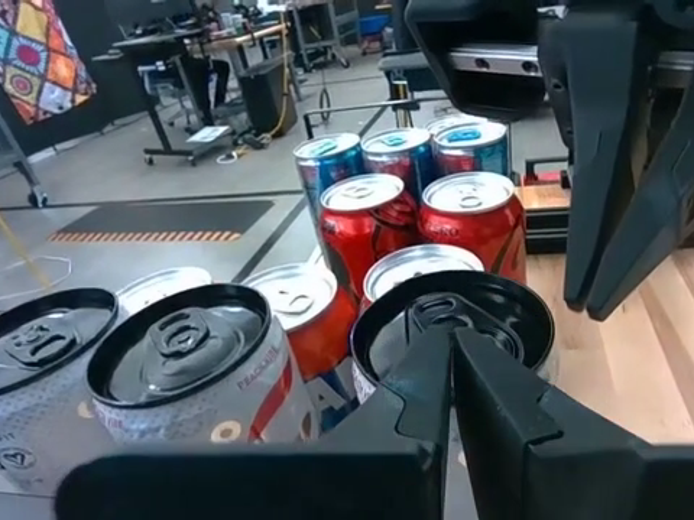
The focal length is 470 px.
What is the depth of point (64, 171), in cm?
428.0
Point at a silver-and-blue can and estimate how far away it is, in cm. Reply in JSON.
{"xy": [396, 149], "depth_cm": 33.4}
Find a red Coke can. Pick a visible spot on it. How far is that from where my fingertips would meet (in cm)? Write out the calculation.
Where the fingertips would meet: at (452, 346), depth ≈ 11.0 cm
Red Coke can: at (473, 221), depth ≈ 25.8 cm
Forward = object depth - fingertip depth = 25.8 - 11.0 = 14.8 cm
Right of the fingertips ≈ 2.5 cm
Down from the fingertips ≈ -4.2 cm
Distance = sqrt(forward^2 + right^2 + down^2) = sqrt(14.8^2 + 2.5^2 + (-4.2)^2) = 15.6 cm
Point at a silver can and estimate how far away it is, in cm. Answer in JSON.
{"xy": [162, 283], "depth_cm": 24.3}
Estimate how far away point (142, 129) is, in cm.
511.7
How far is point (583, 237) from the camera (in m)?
0.128
